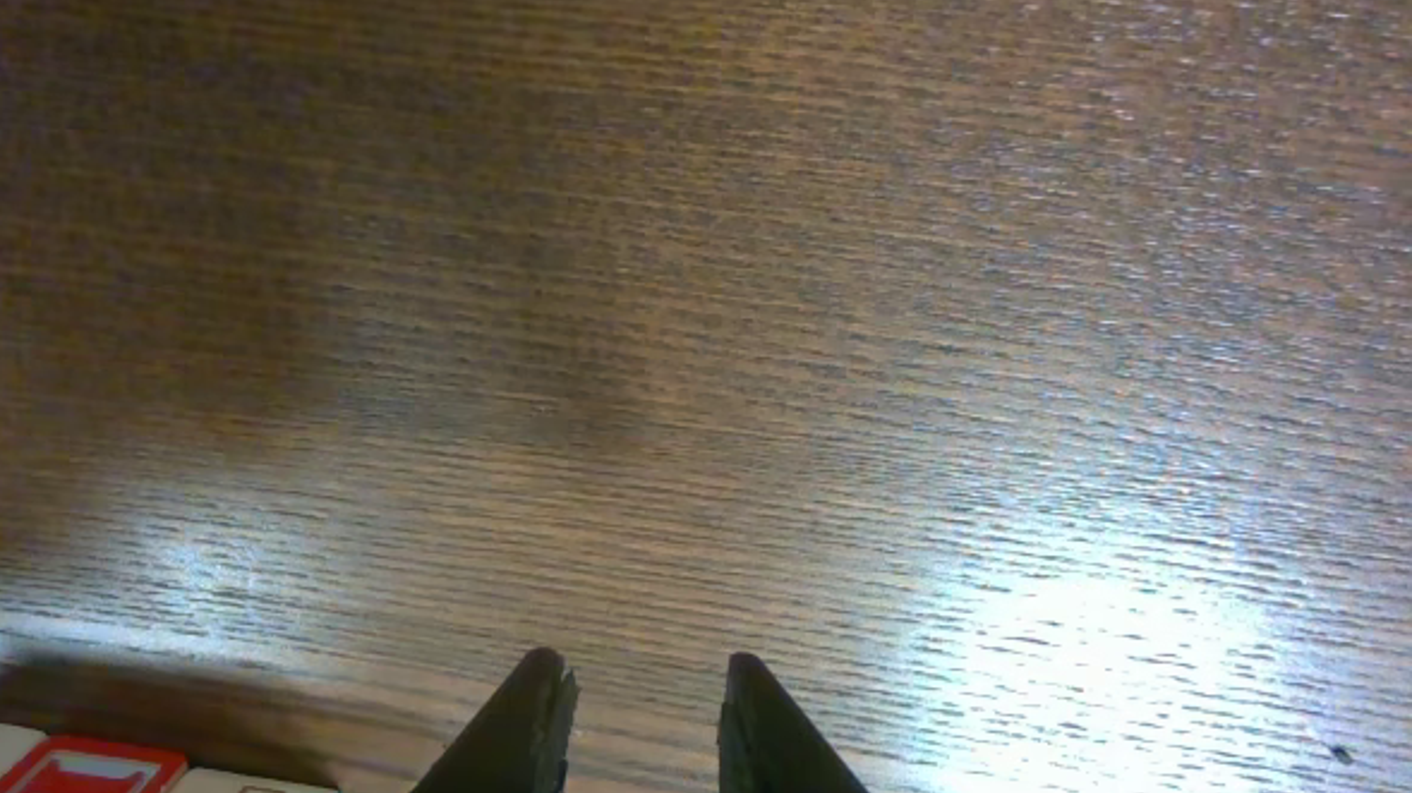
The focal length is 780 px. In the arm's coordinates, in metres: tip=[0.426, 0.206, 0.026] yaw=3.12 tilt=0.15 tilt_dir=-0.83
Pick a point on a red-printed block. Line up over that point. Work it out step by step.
Red-printed block: at (82, 787)
Where the gripper would land: (659, 555)
Error right in the image ~ -0.106 m
Error up in the image ~ -0.051 m
Image right, in the arm's axes = (cos(yaw), sin(yaw)) = (cos(3.12), sin(3.12)) = (-1.000, 0.022)
Image up, in the arm's axes = (-sin(yaw), cos(yaw)) = (-0.022, -1.000)
Move = error right * image right + error up * image up = -0.106 * (-1.000, 0.022) + (-0.051) * (-0.022, -1.000) = (0.107, 0.049) m
New position = tip + move = (0.426, 0.206) + (0.107, 0.049) = (0.533, 0.255) m
Distance to move = sqrt(0.107**2 + 0.049**2) = 0.118 m
Lined up before the move (within 0.02 m)? 0.118 >= 0.02, so no
